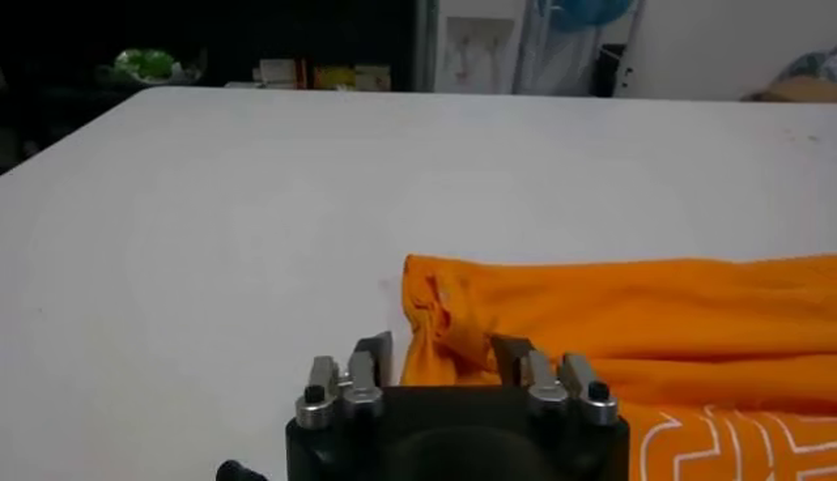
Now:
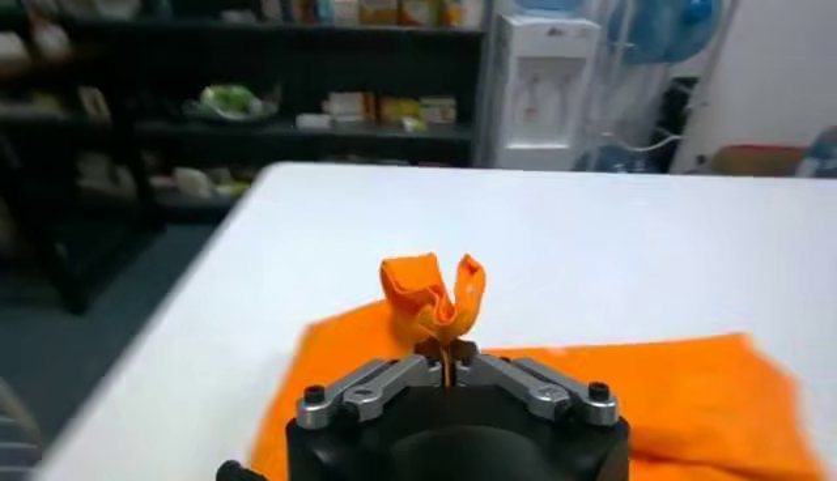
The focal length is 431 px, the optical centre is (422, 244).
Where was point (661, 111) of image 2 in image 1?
[592, 79]
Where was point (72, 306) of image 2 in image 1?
out of view
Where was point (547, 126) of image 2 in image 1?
[480, 89]
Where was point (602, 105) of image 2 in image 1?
[537, 73]
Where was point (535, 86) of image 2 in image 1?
[465, 48]
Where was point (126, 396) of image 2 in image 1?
out of view
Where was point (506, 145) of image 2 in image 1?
hidden
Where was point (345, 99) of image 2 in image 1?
[276, 66]
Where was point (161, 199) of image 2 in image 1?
hidden
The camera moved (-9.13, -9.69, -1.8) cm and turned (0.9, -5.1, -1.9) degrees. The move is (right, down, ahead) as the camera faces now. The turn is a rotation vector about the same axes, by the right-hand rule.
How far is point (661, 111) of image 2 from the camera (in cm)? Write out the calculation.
Same point in image 1: (592, 79)
Lens distortion: small
Without the rotation = (592, 79) rotated by (-0.9, 5.1, 1.9) degrees = (642, 87)
Parallax in y = 87 − 111 = -24 px
Pixels from centre = 87 − 244 = -157 px
Depth = (focal length × move down − pixels from centre × move ahead) / parallax = (431 × (-9.69) − (-157) × (-1.8)) / (-24) = (-4176.39 − 282.6) / (-24) = -4458.99 / (-24) = 185.8 cm
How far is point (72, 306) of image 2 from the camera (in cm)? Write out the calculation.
Same point in image 1: out of view, so can't triangulate
Estimated depth ≈ 144.7 cm
